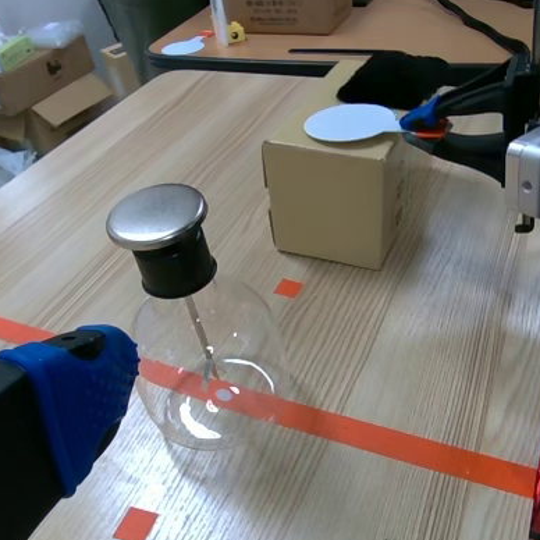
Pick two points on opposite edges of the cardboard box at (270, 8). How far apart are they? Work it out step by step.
Real span ≈ 20.9 cm
Endpoints: (224, 8), (351, 8)
Apparent span = 351 - 224 = 127 px
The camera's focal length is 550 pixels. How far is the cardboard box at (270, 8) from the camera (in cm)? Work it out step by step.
Distance from the camera = focal length × real span / apparent span = 550 × 20.9 / 127 = 90.5 cm
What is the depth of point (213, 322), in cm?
29.6
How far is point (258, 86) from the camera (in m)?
0.748
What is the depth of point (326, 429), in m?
0.351
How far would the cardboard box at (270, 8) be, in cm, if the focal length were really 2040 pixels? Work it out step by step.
Distance from the camera = focal length × real span / apparent span = 2040 × 20.9 / 127 = 335.7 cm
